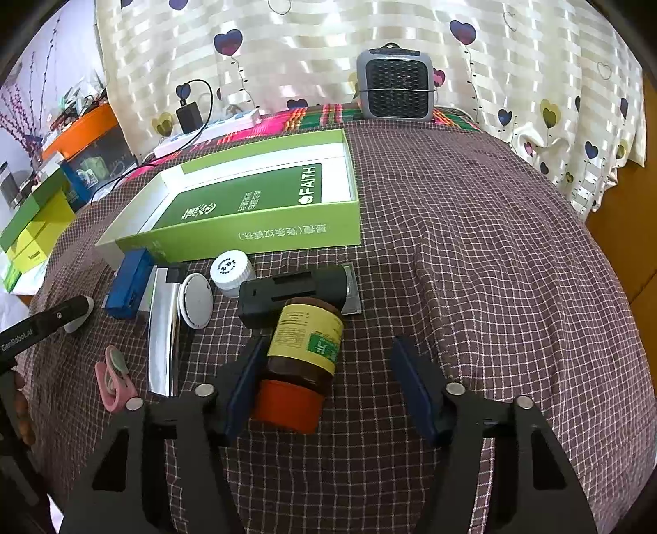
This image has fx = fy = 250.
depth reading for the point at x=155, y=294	0.123 m
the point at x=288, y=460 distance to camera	0.091 m
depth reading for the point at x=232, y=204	0.223 m
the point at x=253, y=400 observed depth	0.088 m
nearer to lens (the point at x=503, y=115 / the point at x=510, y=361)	the point at x=510, y=361
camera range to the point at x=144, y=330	0.146 m
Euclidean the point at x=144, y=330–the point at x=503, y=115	0.740 m
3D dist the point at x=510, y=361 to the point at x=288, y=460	0.123 m
